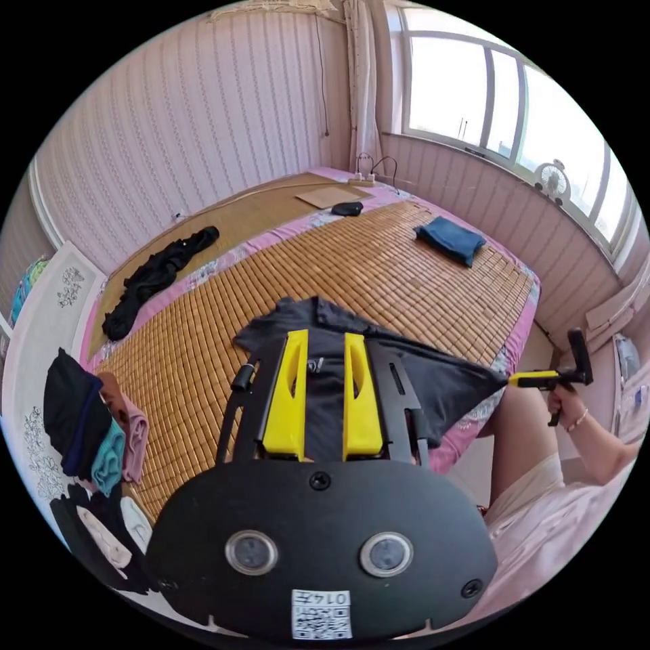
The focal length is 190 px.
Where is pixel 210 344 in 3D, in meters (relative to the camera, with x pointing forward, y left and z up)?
(0.487, 0.338, -0.036)

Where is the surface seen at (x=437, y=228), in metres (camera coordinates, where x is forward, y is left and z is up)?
(0.663, -0.470, 0.440)

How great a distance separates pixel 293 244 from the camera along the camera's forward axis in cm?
70.8

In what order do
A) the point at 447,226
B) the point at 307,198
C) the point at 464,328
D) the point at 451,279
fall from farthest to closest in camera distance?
1. the point at 307,198
2. the point at 447,226
3. the point at 451,279
4. the point at 464,328

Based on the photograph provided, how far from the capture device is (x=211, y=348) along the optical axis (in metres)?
0.479

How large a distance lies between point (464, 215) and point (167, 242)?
7.253 ft

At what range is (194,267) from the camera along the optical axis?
0.705m

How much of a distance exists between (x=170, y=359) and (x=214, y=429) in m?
0.286

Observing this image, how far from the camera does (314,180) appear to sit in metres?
1.175

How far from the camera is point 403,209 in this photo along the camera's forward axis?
0.847m

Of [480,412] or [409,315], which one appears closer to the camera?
[480,412]

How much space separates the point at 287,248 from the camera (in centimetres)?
69.5

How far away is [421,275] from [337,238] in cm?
35.5

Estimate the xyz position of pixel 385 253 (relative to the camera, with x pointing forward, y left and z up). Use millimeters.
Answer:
(645, -212, 286)

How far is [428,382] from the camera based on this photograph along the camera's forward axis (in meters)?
0.382

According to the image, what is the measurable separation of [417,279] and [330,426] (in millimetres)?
508

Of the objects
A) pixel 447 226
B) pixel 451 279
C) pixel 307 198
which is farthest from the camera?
pixel 307 198

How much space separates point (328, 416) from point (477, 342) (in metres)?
0.449

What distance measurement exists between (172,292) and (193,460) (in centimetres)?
64.7

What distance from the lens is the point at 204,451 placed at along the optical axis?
1.100 feet

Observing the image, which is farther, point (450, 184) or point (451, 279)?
point (450, 184)

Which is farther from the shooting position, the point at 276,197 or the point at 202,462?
the point at 276,197

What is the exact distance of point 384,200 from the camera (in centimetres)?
91.5
